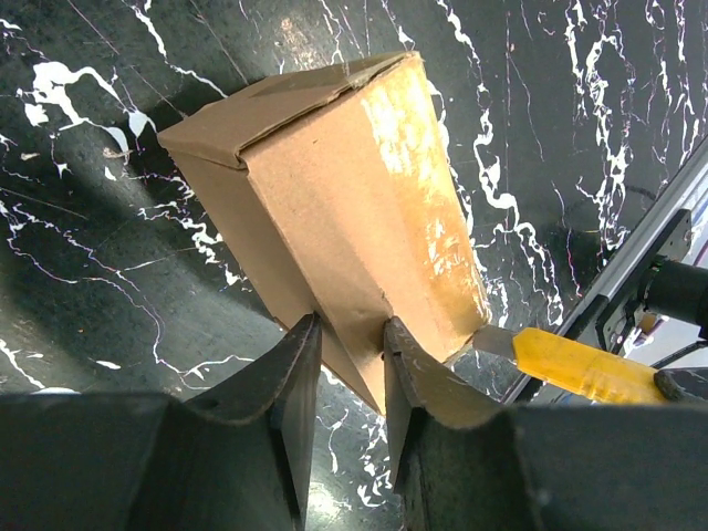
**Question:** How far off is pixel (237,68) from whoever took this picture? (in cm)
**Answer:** 19.2 cm

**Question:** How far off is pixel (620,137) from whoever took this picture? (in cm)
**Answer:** 39.6 cm

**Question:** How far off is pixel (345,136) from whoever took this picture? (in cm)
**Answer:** 11.4 cm

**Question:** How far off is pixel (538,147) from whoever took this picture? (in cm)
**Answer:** 33.1 cm

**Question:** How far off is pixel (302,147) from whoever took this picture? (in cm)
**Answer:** 10.9 cm

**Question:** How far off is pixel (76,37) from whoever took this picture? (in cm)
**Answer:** 15.7 cm

